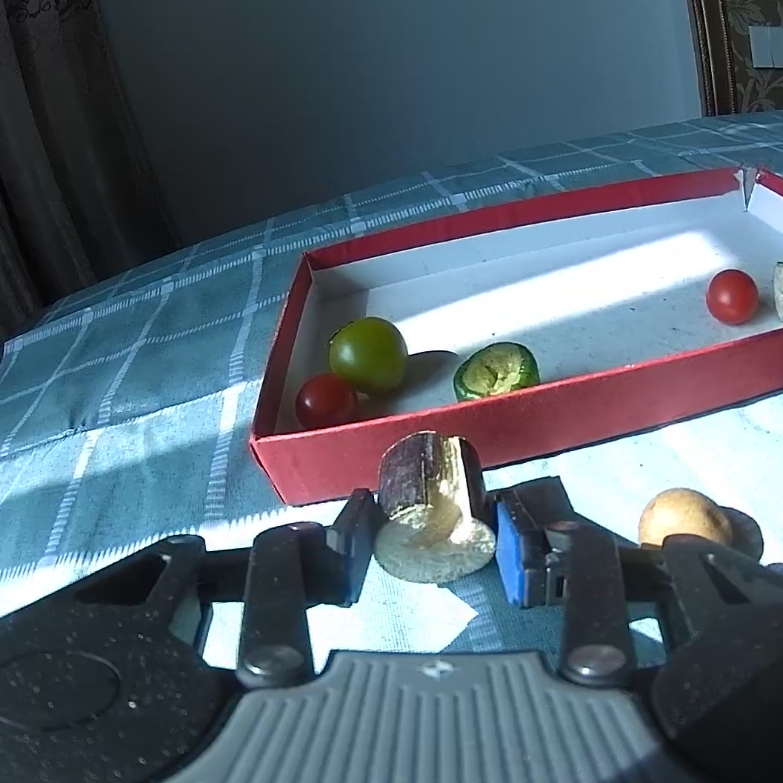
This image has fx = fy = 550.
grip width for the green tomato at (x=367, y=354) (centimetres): 3
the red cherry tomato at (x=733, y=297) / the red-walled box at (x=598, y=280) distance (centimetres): 9
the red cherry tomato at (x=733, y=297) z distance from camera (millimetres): 232
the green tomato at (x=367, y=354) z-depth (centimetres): 23
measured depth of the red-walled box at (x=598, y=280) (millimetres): 301
